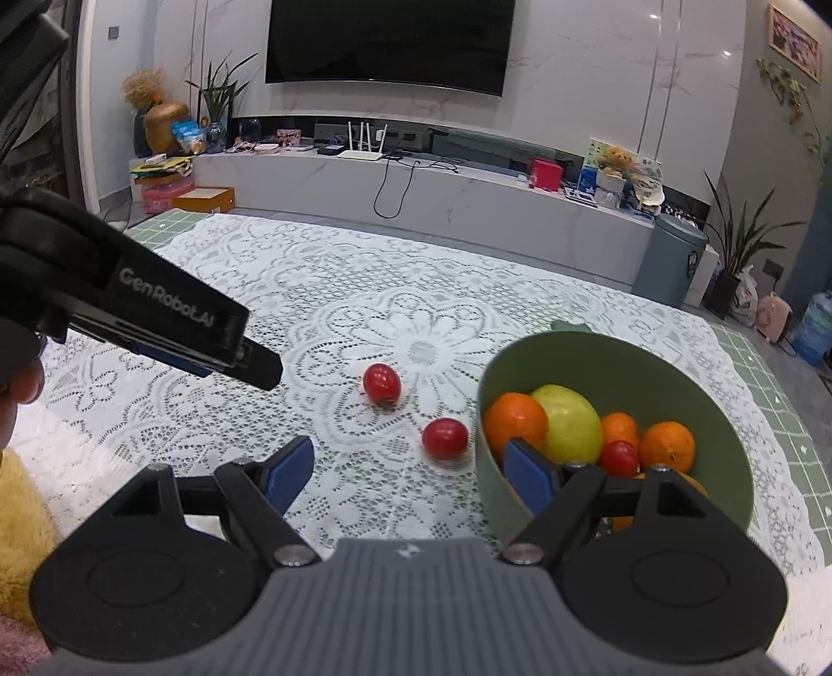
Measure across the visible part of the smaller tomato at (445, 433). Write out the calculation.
Physical span ≈ 2.9 cm
Edge pixels: (445, 418), (445, 459)
Span in pixels = 459 − 418 = 41 px
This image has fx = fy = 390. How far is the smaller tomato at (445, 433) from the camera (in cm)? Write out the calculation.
Distance = focal length × physical span / span in pixels = 390 × 2.9 / 41 = 27.6 cm
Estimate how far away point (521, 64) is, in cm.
137.8
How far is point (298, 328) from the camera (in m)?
0.377
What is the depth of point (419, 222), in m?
1.728
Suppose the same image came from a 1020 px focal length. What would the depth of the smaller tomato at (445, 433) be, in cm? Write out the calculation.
Distance = focal length × physical span / span in pixels = 1020 × 2.9 / 41 = 72.1 cm
